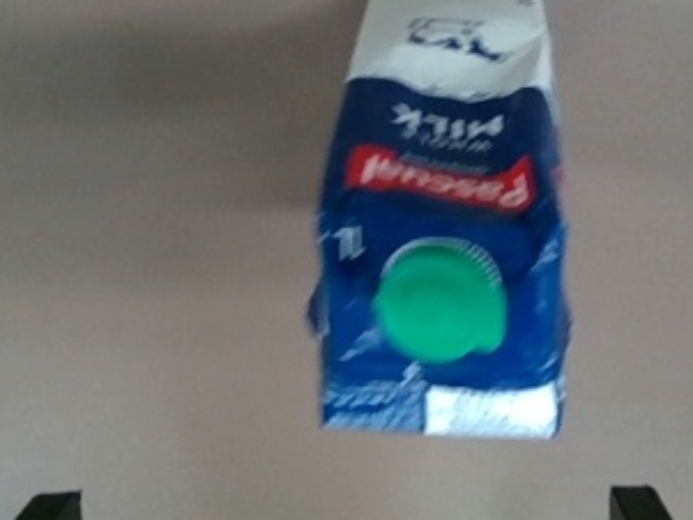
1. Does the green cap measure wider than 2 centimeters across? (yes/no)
yes
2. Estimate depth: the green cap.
approximately 23.6 centimeters
